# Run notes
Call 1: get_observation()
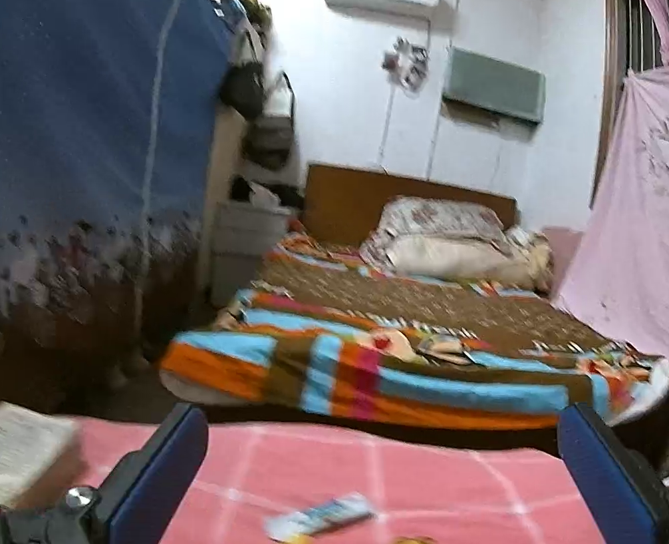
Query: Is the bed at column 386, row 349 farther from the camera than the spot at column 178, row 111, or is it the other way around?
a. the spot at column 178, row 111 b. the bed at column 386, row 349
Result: a.
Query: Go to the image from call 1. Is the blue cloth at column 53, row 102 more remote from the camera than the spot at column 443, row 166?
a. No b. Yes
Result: a.
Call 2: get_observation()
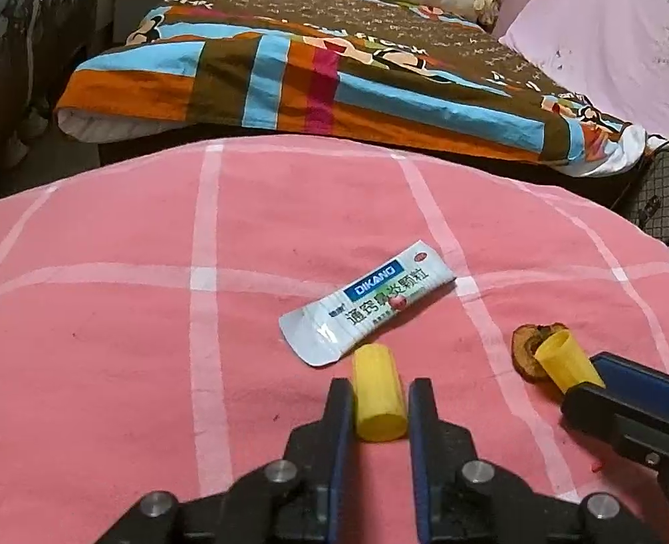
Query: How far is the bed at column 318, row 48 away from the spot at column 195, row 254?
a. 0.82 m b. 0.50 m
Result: b.
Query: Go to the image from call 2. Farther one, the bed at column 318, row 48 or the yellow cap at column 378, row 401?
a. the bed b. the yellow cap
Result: a.
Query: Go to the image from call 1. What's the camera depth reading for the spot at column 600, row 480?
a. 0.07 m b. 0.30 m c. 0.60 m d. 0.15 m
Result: a.
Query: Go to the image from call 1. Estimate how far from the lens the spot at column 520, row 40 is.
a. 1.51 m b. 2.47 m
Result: b.
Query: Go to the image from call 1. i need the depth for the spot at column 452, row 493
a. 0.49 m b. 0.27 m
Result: b.
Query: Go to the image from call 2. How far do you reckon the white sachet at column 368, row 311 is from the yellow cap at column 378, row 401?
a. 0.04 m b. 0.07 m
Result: a.
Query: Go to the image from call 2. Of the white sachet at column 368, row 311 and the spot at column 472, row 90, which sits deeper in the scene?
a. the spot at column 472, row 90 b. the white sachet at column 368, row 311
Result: a.
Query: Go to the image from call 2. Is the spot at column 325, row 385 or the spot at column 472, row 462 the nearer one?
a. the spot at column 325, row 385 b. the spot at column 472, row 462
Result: b.
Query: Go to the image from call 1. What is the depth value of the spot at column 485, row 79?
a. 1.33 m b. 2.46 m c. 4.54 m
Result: b.
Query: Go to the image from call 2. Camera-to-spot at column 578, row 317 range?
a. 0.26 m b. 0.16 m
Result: b.
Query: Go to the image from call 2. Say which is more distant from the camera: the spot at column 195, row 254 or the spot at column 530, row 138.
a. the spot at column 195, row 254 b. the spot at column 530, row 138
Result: b.
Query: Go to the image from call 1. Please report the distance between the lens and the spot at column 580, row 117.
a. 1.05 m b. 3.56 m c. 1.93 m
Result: c.
